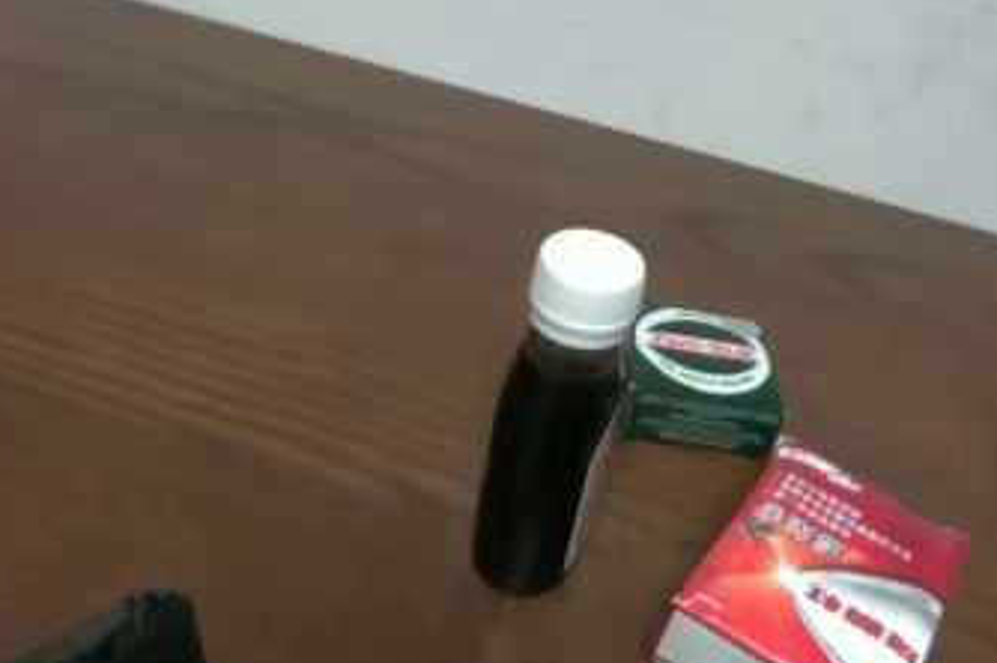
[request] open gripper how much for the bottle at (559, 404)? In cm, please. Round it. Number only.
[reply] 3
[request] Tell me the distance from the camera to the red box at (804, 616). In cm, please. Round it. Number only.
[reply] 27
[request] distance camera the bottle at (559, 404)
In cm, please. Round it. Number only.
[reply] 26
